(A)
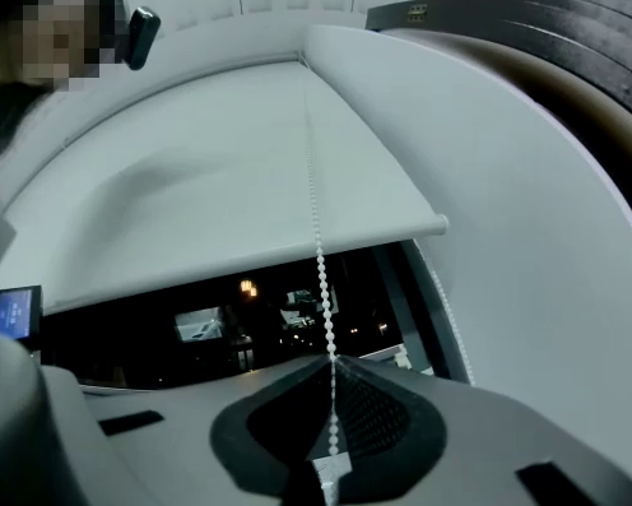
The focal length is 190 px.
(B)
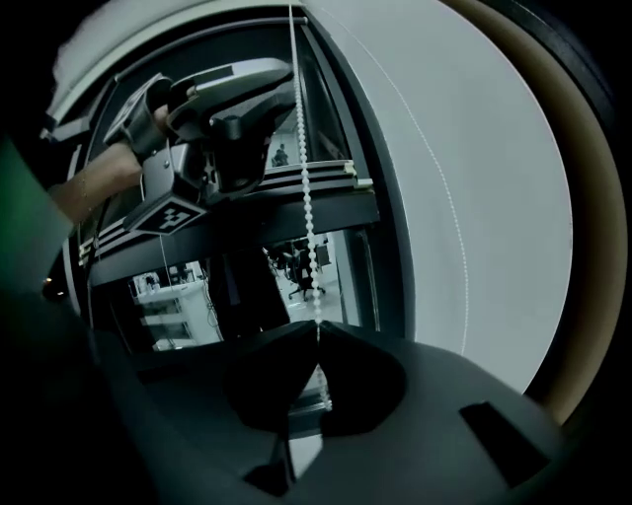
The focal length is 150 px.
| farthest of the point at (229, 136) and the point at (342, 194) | point at (342, 194) |
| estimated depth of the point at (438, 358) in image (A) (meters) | 0.225 |
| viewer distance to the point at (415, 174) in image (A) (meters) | 0.274 |
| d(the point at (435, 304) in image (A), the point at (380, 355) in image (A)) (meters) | 0.113 |
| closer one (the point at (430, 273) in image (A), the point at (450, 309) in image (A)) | point at (450, 309) in image (A) |
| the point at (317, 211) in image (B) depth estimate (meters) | 0.268 |
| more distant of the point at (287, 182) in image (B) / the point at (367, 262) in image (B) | point at (367, 262) in image (B) |
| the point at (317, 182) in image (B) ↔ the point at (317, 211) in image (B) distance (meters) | 0.054 |
